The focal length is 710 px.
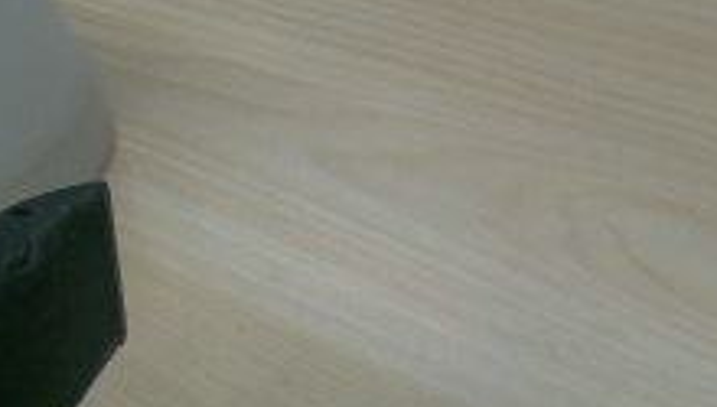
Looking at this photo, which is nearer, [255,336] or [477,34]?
[255,336]

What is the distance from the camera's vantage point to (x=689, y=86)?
8.96 inches

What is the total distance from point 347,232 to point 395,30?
9.2 centimetres

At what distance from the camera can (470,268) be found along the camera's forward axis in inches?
7.39

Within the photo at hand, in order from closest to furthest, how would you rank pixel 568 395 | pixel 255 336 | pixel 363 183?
1. pixel 568 395
2. pixel 255 336
3. pixel 363 183

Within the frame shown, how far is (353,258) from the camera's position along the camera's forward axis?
0.196m

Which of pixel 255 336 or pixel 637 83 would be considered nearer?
pixel 255 336

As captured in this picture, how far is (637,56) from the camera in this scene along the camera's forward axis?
0.238m

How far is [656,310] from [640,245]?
0.020 meters

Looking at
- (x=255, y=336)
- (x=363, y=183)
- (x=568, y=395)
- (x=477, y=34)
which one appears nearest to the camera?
(x=568, y=395)

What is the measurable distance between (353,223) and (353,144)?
0.031m

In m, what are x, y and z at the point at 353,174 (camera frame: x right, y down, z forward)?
(-0.001, -0.009, 0.215)

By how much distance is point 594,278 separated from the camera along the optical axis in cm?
18.3

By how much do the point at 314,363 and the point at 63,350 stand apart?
0.107 meters

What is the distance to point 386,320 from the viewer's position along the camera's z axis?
181mm

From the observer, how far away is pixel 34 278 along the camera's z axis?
72 millimetres

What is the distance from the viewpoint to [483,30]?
0.830ft

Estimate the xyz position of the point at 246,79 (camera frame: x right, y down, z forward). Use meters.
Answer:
(-0.038, -0.043, 0.246)

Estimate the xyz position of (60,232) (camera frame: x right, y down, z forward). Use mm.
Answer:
(-31, 3, 76)

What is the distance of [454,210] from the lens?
202 millimetres

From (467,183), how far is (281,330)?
0.068m
